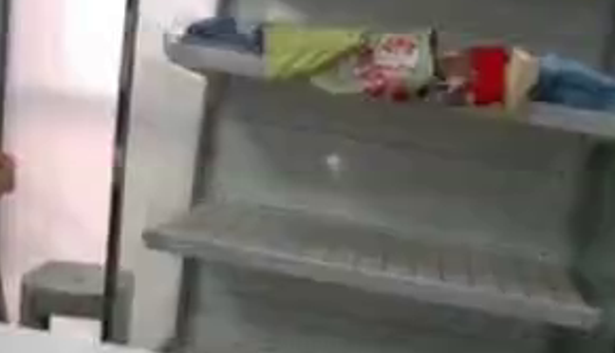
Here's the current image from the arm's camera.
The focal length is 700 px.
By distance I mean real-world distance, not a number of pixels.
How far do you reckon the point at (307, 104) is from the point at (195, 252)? The point at (307, 104) and the point at (195, 252) are 0.49 metres apart.
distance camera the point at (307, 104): The camera depth at the point at (307, 104) is 1.69 metres.
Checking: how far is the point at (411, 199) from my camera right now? The distance between the camera and the point at (411, 199) comes out to 1.66 metres.
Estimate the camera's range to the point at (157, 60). The distance between the camera and the point at (157, 60) comes out to 1.39 metres.
